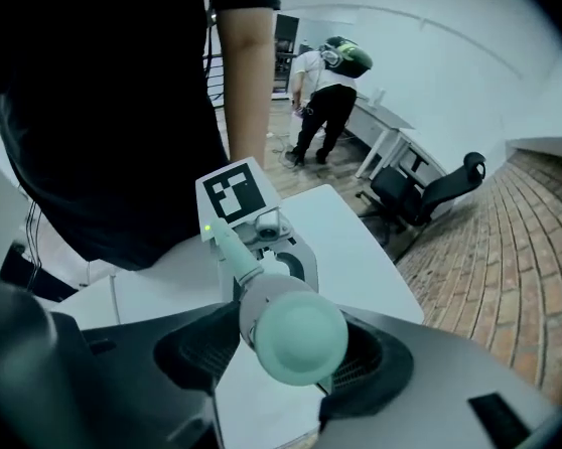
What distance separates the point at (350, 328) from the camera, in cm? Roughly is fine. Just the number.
6

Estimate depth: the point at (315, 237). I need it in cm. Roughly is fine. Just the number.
45

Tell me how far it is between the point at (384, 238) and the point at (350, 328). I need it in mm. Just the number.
1554

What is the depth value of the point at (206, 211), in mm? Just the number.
156

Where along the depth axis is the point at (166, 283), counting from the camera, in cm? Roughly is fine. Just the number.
33

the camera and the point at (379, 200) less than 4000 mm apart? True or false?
True

